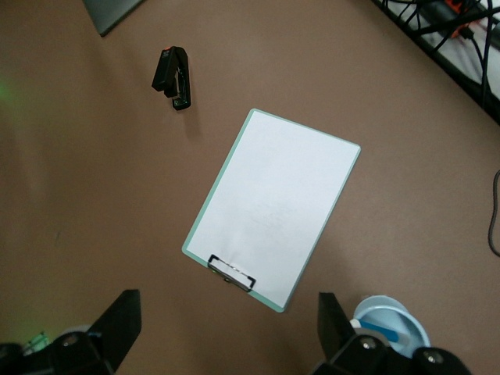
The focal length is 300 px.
where is the white clipboard at (273, 226) relative to the black stapler at (173, 78) in camera left/right, up/down, forward/back terms? Measure in cm. Positive means right and down and forward.
Answer: +19.4, +28.5, -6.9
Is the white clipboard at (273, 226) too wide for the jaws at an opening of 13 cm?
Answer: Yes.
